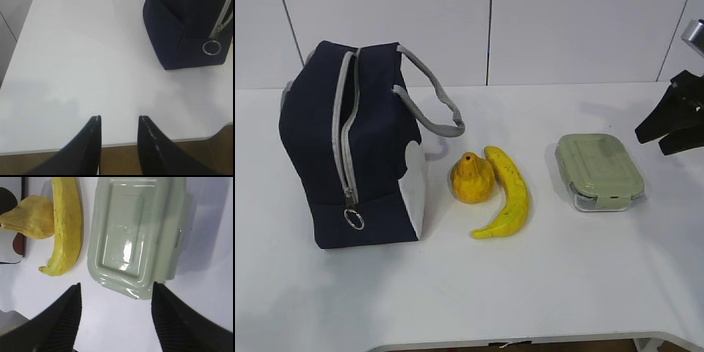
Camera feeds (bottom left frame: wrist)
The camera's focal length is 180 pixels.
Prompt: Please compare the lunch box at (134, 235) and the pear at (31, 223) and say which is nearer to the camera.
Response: The lunch box

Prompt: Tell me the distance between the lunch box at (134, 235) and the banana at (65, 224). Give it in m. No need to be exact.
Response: ~0.14 m

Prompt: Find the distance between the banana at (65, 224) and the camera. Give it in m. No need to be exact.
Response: ~0.27 m

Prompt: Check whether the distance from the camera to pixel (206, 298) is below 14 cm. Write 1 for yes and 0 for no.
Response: 0

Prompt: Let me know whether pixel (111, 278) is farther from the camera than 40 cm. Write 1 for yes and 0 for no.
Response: 0

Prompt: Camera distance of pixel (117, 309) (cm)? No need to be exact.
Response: ~28 cm

